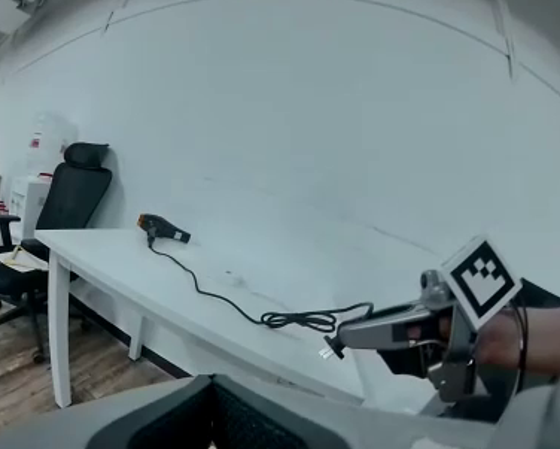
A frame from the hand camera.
Which is the closer of the two, the surface at (x=90, y=190) or the surface at (x=306, y=382)? Reply in plain English. -> That's the surface at (x=306, y=382).
In this picture, how far from the camera is the surface at (x=64, y=197)? Reply in plain English. -> 92.8 centimetres, roughly.
Find the distance between the surface at (x=262, y=340) and the camera. Reply in plain English. -> Somewhere near 37.2 centimetres.
How far apart are the surface at (x=90, y=190) and the surface at (x=349, y=124) in real space, point to point? Reply in plain English. -> Just about 130.0 centimetres.
How far is the surface at (x=262, y=340) located from the surface at (x=285, y=267)? Reply in plain English. -> 55.8 centimetres
If you stretched a string from the surface at (x=64, y=197) straight to the surface at (x=256, y=91), how long would it be? Reply in plain English. -> My estimate is 118.9 centimetres.
